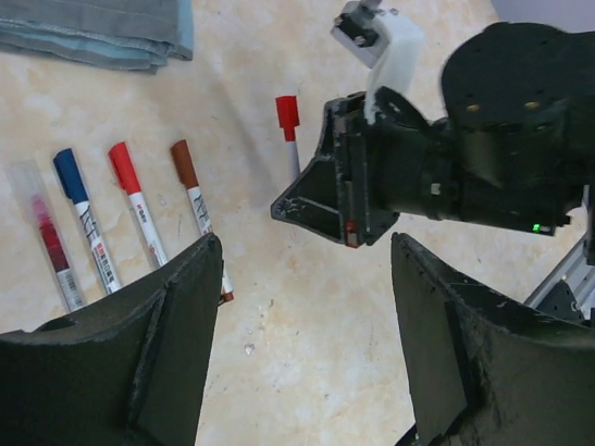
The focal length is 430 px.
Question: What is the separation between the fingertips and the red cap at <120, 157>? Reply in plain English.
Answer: 9.4 inches away.

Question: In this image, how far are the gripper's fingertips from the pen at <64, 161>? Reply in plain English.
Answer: Something like 9.6 inches.

